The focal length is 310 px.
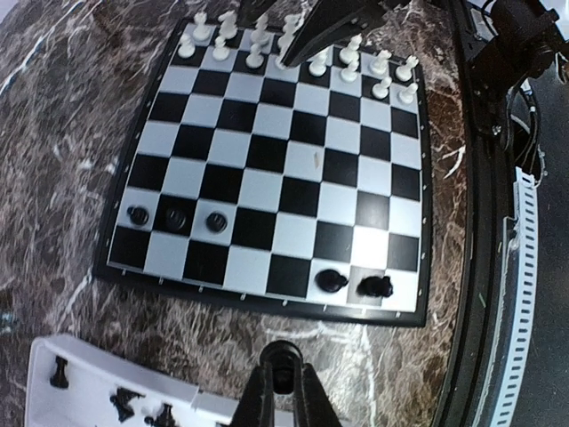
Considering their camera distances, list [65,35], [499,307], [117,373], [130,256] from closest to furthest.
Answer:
[117,373], [130,256], [499,307], [65,35]

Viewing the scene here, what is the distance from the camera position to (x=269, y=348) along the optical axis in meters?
0.099

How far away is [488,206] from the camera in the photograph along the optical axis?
28.1cm

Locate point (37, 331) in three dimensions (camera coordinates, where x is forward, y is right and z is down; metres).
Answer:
(0.206, -0.219, 0.107)

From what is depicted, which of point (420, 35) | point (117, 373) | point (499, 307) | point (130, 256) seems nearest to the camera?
point (117, 373)

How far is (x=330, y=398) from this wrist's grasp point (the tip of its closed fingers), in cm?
17.0

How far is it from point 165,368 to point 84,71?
1.041 ft

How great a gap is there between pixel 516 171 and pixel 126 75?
470 millimetres

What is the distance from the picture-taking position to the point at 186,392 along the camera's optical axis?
0.192 metres

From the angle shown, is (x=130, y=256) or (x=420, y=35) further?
(x=420, y=35)

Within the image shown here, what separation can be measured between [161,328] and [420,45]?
434mm

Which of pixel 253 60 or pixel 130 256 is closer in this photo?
pixel 130 256

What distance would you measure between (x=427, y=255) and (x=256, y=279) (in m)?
0.148

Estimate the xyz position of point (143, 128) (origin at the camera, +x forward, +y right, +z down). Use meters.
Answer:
(0.244, -0.117, -0.075)

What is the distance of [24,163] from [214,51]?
230mm

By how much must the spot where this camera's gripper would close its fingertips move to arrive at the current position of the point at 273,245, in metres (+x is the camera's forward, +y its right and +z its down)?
(0.139, -0.005, -0.031)

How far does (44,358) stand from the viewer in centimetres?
17.7

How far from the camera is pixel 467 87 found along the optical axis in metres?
0.314

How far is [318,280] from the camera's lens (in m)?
0.228

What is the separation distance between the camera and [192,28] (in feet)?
0.903

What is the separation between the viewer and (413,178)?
25.9cm

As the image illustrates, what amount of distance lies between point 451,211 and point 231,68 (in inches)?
10.14

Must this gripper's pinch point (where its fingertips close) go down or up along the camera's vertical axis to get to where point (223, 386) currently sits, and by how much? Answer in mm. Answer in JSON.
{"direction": "down", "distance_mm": 84}

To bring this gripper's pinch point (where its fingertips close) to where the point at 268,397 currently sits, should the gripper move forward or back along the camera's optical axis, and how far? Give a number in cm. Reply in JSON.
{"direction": "back", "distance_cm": 2.1}

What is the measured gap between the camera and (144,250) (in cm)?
22.0

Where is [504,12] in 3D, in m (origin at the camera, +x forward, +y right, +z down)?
(0.216, 0.248, -0.221)

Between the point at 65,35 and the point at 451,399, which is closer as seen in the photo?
the point at 451,399
